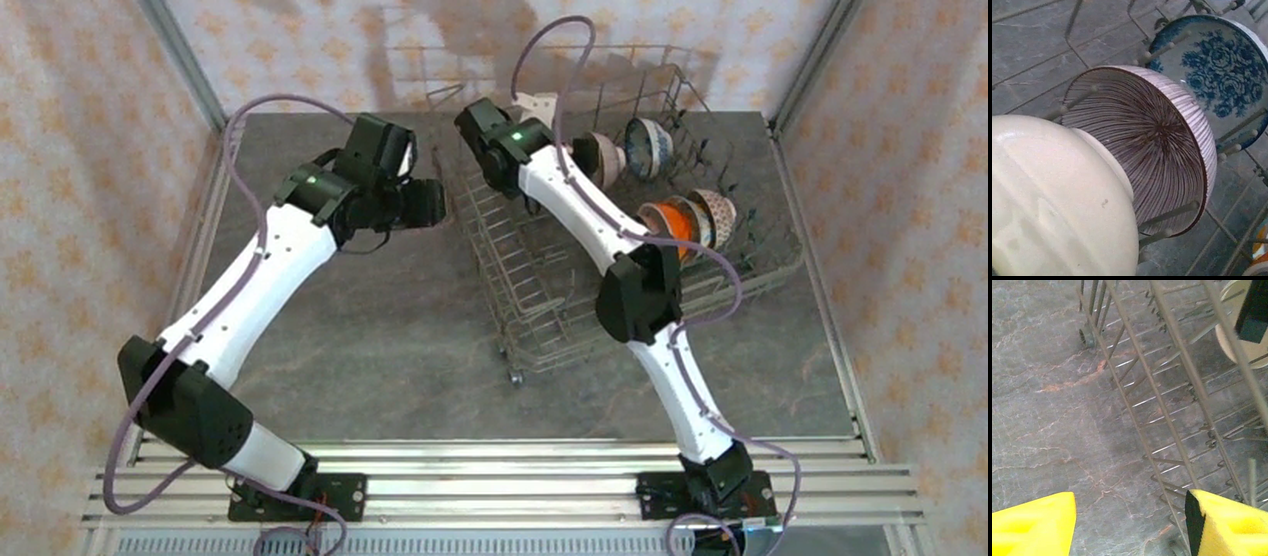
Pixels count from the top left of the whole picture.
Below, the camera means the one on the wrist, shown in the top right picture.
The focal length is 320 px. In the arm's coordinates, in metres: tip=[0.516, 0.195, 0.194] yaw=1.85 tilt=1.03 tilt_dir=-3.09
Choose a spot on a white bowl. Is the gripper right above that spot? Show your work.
White bowl: at (1043, 207)
Going straight down, the gripper lands at: (1119, 238)
Error right in the picture ~ -0.026 m
Error up in the picture ~ 0.005 m
Picture right, in the arm's axes = (cos(yaw), sin(yaw)) = (cos(1.85), sin(1.85)) = (-0.276, 0.961)
Picture up, in the arm's axes = (-sin(yaw), cos(yaw)) = (-0.961, -0.276)
Move = error right * picture right + error up * picture up = -0.026 * (-0.276, 0.961) + 0.005 * (-0.961, -0.276) = (0.002, -0.026) m
New position = tip + move = (0.516, 0.195) + (0.002, -0.026) = (0.518, 0.169) m
Length of the move = sqrt(0.002**2 + (-0.026)**2) = 0.026 m
Lined up (within 0.02 m)? 0.026 >= 0.02, so no
